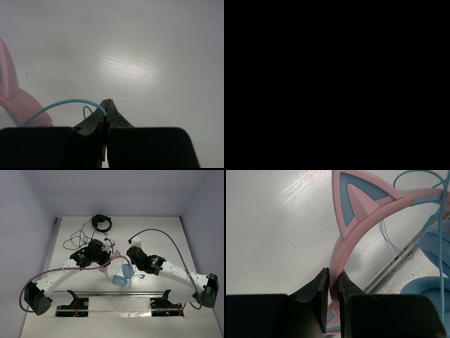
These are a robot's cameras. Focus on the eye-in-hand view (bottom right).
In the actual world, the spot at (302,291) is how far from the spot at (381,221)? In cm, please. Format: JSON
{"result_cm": 29.6}
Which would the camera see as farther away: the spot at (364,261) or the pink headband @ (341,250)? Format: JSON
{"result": "spot at (364,261)"}
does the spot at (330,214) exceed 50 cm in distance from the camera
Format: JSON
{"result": false}
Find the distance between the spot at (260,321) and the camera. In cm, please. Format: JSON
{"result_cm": 3.0}
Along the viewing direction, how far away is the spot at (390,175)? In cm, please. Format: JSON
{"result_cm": 32.3}
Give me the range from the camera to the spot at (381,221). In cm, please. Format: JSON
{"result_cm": 33.1}
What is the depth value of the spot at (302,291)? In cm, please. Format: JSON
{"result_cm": 8.5}
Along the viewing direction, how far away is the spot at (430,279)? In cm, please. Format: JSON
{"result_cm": 18.3}
